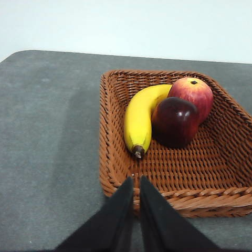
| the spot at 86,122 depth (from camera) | 15.3 in. |
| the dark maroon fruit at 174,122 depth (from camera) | 11.6 in. |
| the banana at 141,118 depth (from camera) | 12.2 in. |
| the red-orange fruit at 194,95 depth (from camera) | 13.1 in. |
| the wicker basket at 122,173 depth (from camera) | 9.9 in. |
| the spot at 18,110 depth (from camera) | 16.1 in. |
